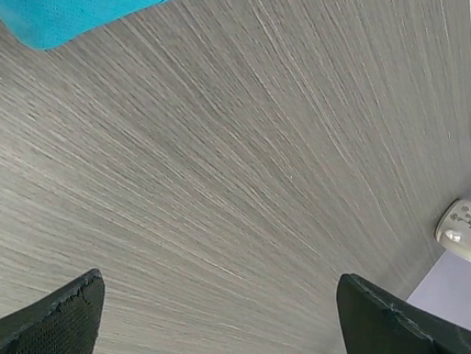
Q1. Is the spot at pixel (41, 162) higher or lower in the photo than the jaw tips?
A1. higher

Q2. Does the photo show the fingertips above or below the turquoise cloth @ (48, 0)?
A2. below

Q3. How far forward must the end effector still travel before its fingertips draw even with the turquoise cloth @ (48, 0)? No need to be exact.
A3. 0.11 meters

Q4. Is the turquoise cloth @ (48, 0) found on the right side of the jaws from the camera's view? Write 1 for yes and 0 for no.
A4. 0

